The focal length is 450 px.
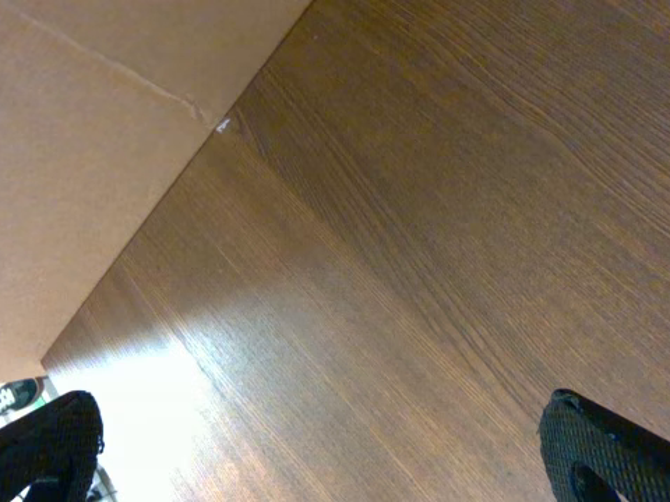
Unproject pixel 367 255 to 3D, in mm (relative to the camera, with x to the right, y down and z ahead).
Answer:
(29, 4, 406)

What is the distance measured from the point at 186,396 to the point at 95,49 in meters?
0.34

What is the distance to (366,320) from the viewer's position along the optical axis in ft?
1.32

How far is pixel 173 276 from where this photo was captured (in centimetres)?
48.6

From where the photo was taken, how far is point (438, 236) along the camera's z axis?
15.12 inches

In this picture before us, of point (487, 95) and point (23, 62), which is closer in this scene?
point (23, 62)

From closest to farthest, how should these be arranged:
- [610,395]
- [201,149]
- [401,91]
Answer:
[610,395] → [401,91] → [201,149]

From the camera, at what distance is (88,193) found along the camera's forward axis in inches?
16.55

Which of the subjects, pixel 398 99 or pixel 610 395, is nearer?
pixel 610 395

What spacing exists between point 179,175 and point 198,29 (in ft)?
0.53

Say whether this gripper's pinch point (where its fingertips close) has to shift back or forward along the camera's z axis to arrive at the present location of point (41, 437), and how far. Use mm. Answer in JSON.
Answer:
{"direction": "back", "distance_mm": 20}

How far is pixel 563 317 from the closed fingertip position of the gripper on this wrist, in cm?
30.7

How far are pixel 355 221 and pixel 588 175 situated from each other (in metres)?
0.19

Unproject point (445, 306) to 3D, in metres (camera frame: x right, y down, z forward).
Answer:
(0.092, 0.046, 0.379)

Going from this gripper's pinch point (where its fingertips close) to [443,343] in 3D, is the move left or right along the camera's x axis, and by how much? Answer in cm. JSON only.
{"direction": "right", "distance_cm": 9.2}

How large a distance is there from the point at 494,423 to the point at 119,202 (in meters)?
0.41

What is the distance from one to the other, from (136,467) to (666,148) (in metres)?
0.58

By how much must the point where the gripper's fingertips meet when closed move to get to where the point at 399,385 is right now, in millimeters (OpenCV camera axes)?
(58, 82, 294)

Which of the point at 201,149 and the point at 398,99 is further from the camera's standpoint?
the point at 201,149

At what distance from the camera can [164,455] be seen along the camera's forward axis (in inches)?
18.92

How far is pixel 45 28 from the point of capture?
0.29 m

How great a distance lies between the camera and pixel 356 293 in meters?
0.41

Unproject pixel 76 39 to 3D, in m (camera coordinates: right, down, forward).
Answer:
(-0.183, -0.149, 0.314)

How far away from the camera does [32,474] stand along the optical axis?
73mm

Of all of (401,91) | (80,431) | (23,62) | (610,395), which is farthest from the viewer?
(401,91)

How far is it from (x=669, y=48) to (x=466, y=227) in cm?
19.1

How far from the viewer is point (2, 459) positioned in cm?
6.6
